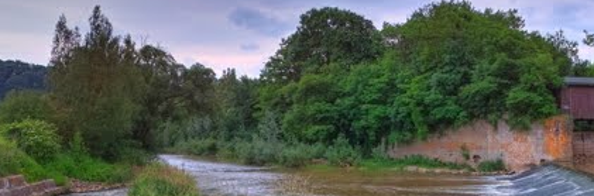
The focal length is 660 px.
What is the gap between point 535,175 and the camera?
1923 cm

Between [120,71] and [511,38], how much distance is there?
15.4m

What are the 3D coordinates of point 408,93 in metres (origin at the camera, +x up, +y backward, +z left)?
(0.19, -27.90, -4.87)

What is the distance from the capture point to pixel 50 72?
72.0 feet

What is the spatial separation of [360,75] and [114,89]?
519 inches

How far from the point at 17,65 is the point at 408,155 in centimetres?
2557

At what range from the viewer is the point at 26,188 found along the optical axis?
51.5 ft

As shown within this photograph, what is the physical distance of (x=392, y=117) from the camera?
2858 centimetres

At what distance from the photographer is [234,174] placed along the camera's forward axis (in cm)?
2529

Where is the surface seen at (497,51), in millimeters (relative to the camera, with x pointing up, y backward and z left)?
(1981, -26570, -8421)

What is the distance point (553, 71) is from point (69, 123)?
1745 centimetres

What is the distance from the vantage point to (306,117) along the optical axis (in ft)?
104

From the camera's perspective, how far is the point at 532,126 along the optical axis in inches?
973

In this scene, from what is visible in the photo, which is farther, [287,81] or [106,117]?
[287,81]

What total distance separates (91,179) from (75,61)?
12.8 feet

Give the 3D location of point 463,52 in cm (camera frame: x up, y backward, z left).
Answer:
(193, -2704, -708)

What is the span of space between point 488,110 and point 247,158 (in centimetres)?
1217

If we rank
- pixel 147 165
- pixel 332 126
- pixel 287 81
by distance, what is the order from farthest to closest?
1. pixel 287 81
2. pixel 332 126
3. pixel 147 165

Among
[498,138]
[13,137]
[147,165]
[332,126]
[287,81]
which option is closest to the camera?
[13,137]

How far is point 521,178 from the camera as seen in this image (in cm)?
1985

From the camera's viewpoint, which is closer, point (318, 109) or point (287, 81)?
point (318, 109)

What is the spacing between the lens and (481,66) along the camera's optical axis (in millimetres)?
25886
